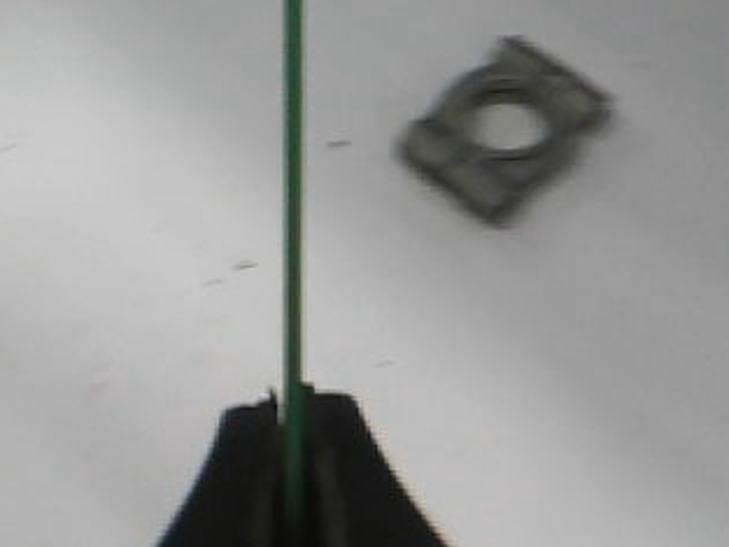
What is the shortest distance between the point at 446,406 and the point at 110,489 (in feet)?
0.295

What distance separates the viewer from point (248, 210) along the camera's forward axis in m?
0.336

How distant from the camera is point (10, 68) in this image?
362mm

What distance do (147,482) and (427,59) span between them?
0.157m

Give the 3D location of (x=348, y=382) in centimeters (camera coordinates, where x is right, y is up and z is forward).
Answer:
(-0.5, -2.9, 31.2)

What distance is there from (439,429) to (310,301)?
1.97 inches

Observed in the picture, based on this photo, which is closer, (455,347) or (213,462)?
(213,462)

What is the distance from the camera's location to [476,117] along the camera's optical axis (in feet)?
1.138

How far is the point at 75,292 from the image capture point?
324 millimetres

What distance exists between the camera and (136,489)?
0.977ft

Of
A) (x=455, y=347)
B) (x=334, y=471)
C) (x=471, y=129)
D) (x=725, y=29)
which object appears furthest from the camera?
(x=725, y=29)

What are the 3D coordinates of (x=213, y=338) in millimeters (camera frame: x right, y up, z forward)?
(-42, -18, 317)

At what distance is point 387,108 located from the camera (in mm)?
353

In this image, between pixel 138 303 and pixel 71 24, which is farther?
pixel 71 24

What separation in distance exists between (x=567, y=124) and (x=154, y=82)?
12.9cm

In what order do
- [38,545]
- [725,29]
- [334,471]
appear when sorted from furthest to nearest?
[725,29], [38,545], [334,471]

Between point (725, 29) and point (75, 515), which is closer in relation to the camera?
point (75, 515)

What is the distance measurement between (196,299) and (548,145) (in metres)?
0.110

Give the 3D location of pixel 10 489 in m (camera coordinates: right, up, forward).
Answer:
(-0.092, -0.056, 0.297)

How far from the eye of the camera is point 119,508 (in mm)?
296

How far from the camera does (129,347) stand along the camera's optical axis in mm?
316

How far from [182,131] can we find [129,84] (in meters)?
0.027

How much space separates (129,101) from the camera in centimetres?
35.6
